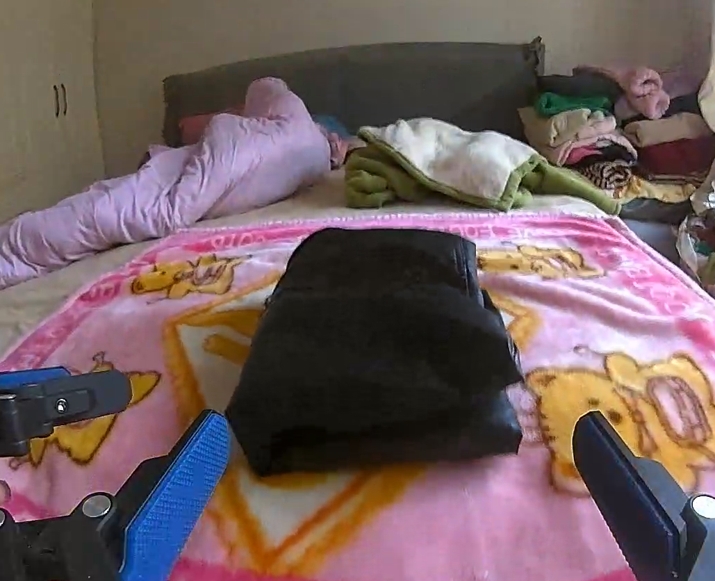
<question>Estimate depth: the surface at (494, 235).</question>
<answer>Roughly 77cm.</answer>
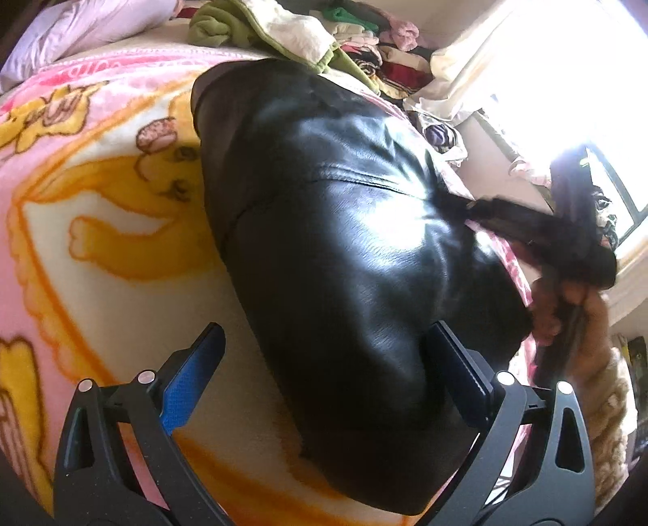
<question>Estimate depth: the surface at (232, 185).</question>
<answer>Roughly 11cm.</answer>
